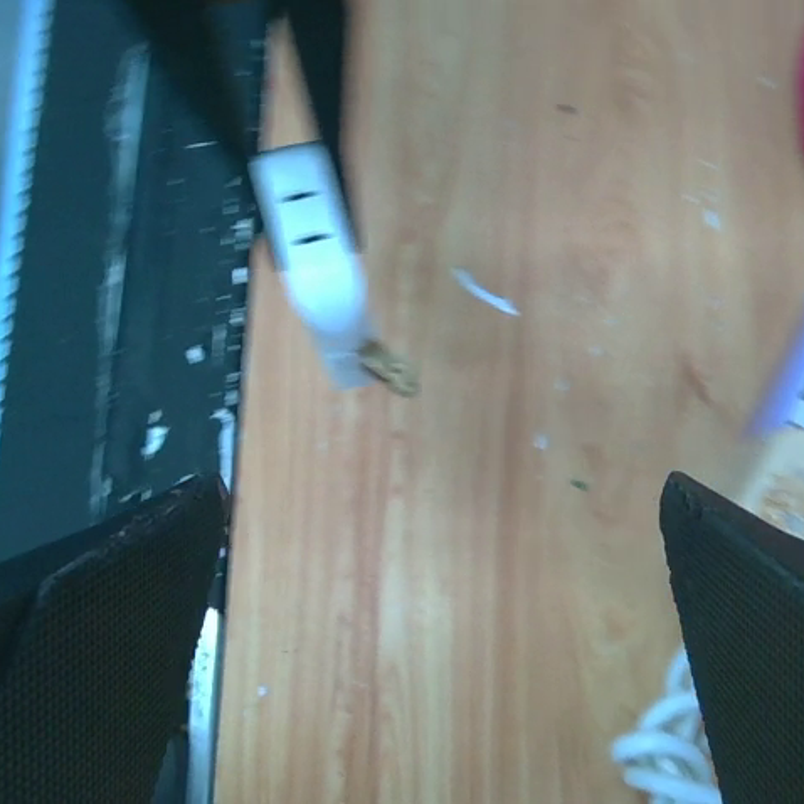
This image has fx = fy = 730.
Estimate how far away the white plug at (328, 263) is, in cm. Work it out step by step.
Real size ≈ 2.0 cm
Endpoints: (281, 278), (358, 255)
Size in pixels = √((358 - 281)² + (278 - 255)²) = 80 px
Depth = focal length × real size / size in pixels = 730 × 2.0 / 80 = 18.2 cm
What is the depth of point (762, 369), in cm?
31.3
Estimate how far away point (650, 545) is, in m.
0.308
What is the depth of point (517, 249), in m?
0.332
